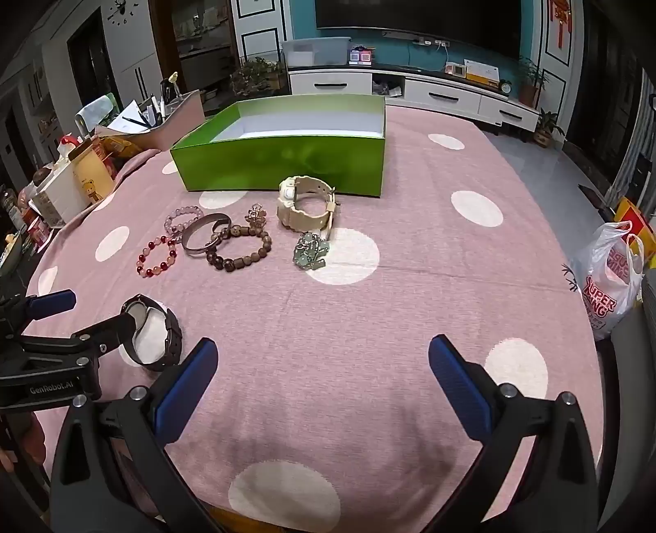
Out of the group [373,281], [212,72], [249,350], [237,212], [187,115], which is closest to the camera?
[249,350]

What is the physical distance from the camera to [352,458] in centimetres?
12.5

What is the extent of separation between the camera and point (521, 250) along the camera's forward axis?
21.9 centimetres

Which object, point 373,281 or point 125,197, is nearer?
point 373,281

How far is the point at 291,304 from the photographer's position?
20.1 centimetres

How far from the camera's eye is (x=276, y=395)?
0.509 feet

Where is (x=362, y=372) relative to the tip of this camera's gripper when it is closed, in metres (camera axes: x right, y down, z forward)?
(0.025, 0.037, 0.033)

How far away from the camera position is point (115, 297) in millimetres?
212

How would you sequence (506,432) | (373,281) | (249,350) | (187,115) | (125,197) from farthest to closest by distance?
1. (187,115)
2. (125,197)
3. (373,281)
4. (249,350)
5. (506,432)

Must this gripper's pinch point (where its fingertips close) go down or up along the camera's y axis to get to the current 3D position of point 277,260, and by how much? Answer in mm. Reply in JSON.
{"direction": "up", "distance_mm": 42}

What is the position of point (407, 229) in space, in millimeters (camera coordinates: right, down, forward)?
(85, -37, 246)

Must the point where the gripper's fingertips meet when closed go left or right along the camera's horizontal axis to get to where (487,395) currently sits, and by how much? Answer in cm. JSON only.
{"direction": "right", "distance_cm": 5.3}

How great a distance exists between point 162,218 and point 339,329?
28.2 cm

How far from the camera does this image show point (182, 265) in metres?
0.23

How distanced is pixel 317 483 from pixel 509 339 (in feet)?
0.60

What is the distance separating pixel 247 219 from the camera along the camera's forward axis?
252 millimetres

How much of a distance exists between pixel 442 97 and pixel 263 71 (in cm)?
137.8

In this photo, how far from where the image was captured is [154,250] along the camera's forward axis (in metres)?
0.25

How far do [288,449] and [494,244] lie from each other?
0.878 ft

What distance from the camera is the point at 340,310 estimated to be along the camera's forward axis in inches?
7.66

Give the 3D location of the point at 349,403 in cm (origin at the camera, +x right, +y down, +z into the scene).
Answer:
(1.7, 9.1, 15.0)

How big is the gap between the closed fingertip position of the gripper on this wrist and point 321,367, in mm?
51

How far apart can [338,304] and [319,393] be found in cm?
7.2

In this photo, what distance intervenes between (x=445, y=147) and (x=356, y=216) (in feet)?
0.84

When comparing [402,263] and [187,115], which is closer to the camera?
[402,263]

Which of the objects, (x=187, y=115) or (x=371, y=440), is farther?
(x=187, y=115)

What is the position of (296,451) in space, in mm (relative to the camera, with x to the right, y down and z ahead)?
(-18, 119, 130)
